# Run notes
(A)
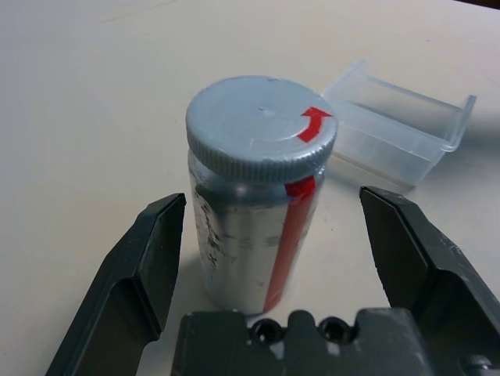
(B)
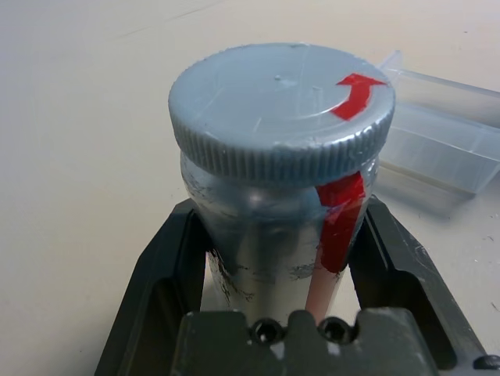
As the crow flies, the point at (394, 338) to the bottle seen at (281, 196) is 3.5 centimeters.
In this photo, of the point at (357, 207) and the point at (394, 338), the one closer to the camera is the point at (394, 338).
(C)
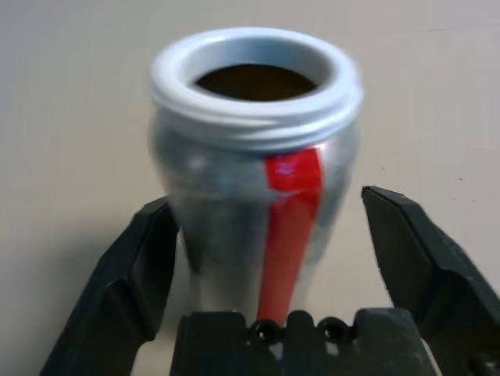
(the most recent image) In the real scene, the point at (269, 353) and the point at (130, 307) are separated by 4.0 centimeters, point to point.
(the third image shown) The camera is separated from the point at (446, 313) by 7.4 centimeters.
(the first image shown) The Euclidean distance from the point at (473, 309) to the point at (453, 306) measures 0.6 centimeters.
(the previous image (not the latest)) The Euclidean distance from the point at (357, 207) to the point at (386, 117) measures 2.5 centimeters.
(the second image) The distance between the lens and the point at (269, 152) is 6.1 centimeters.
